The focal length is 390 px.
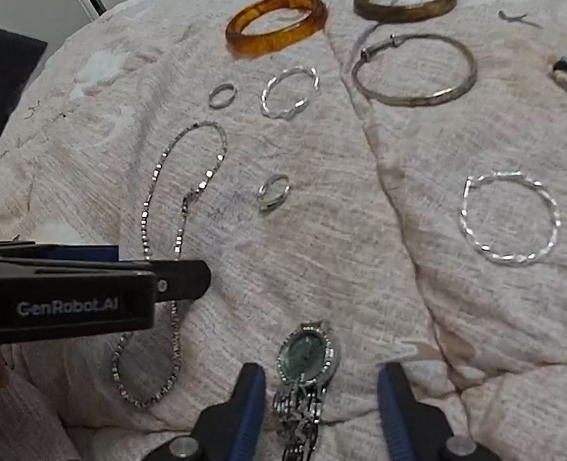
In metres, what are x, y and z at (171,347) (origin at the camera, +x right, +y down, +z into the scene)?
(-0.049, 0.048, 0.155)

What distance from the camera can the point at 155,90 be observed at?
27.8 cm

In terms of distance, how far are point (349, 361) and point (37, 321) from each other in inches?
3.96

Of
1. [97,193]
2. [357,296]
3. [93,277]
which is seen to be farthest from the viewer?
[97,193]

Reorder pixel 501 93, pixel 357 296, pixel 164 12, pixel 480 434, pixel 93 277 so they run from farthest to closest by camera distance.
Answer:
pixel 164 12
pixel 501 93
pixel 357 296
pixel 93 277
pixel 480 434

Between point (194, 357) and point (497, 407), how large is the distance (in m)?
0.114

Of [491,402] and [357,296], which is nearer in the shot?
[491,402]

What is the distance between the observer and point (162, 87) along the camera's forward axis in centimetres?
27.6

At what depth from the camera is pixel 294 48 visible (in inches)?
9.30

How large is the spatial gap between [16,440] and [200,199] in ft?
0.513

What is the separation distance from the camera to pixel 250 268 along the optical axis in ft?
0.531

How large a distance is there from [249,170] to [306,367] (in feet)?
0.349

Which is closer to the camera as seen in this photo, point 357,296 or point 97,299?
point 97,299

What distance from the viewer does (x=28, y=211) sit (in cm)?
26.6

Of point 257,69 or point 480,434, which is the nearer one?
point 480,434

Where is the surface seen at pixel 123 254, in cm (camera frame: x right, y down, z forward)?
(-8.6, 1.1, 19.6)

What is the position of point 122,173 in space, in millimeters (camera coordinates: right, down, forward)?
(-105, -39, 237)

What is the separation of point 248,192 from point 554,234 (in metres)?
0.136

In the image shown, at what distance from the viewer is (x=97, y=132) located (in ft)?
0.924

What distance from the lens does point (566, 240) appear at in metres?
0.109

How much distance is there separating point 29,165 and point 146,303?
0.937 ft

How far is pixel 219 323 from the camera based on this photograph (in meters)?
0.153

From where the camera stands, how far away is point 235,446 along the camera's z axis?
0.078 metres
